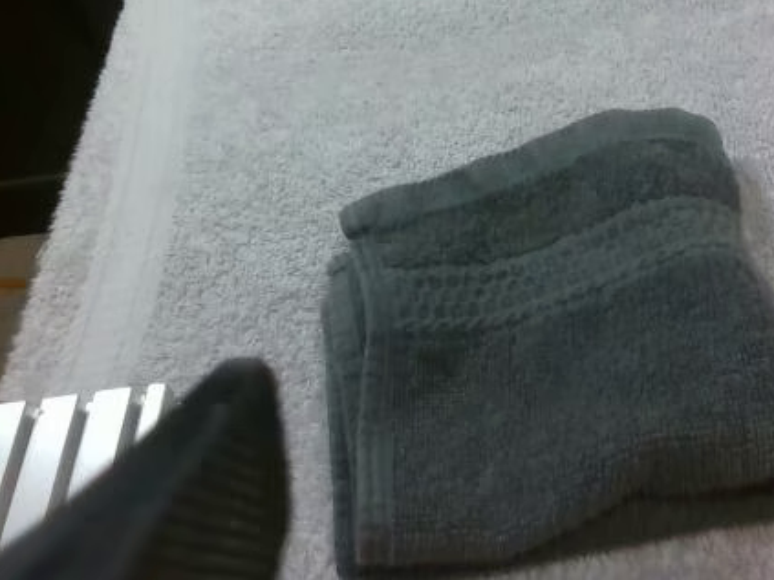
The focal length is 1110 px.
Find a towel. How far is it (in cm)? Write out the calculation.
Location: (557, 333)
Endpoints: (328, 393), (763, 284)
Span in the image = sqrt((763 - 328)**2 + (393 - 284)**2) = 448 px
True span ~ 13.8 cm
Depth = focal length * true span / span in the image = 1110 * 13.8 / 448 = 34.2 cm
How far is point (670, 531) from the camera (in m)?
0.32
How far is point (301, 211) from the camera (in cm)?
43.4
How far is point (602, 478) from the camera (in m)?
0.31
